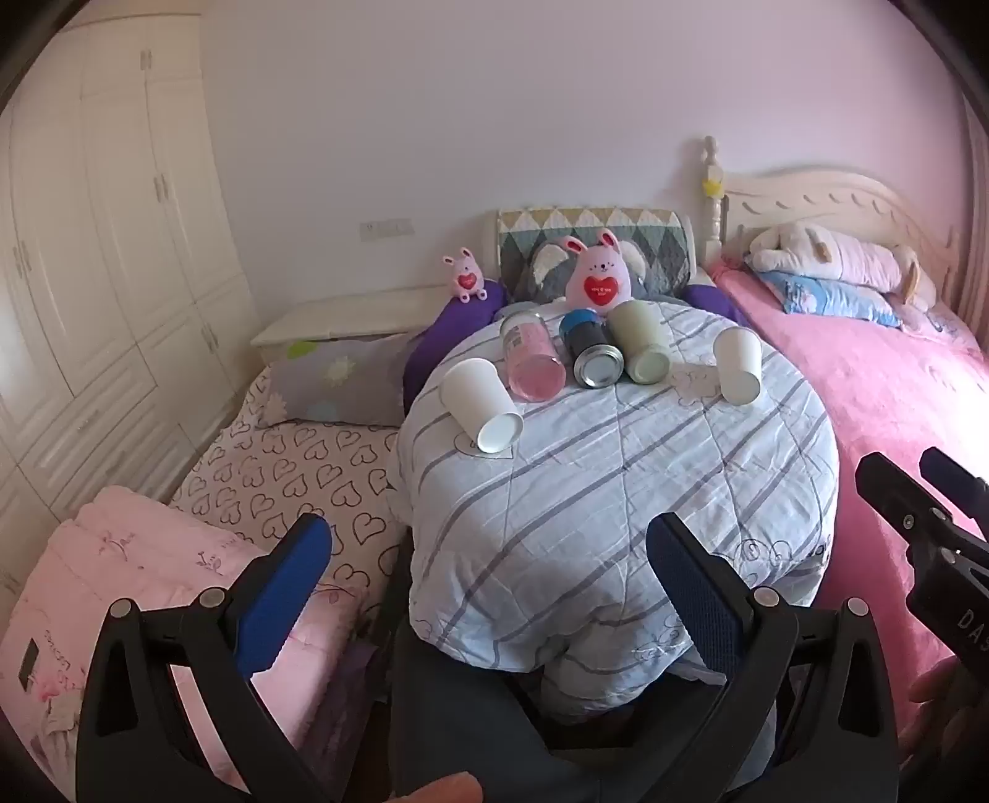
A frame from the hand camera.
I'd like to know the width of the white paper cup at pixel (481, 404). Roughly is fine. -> 60 millimetres.
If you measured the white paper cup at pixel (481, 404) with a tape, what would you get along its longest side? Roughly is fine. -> 111 millimetres.
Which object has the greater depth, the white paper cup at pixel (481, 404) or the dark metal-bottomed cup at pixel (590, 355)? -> The dark metal-bottomed cup.
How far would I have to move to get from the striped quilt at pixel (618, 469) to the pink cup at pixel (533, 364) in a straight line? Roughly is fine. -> 155 millimetres.
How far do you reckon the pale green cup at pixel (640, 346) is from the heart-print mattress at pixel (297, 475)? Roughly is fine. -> 999 millimetres.
